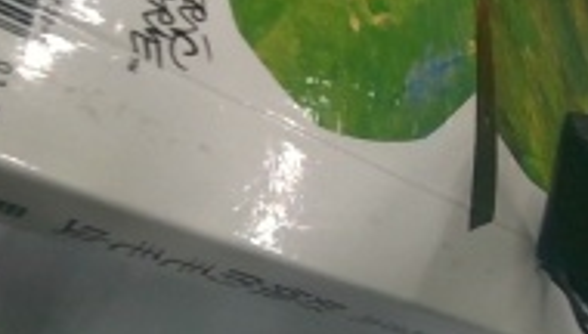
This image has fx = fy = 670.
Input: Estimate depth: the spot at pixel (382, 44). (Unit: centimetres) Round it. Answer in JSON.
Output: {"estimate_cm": 9}
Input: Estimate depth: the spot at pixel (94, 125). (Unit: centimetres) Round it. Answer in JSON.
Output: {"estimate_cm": 6}
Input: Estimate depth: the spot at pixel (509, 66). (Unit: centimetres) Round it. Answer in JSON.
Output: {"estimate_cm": 10}
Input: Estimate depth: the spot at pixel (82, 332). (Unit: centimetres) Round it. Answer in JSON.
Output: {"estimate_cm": 11}
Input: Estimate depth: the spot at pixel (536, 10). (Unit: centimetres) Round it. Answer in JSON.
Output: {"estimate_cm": 11}
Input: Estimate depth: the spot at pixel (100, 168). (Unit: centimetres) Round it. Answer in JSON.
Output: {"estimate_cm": 6}
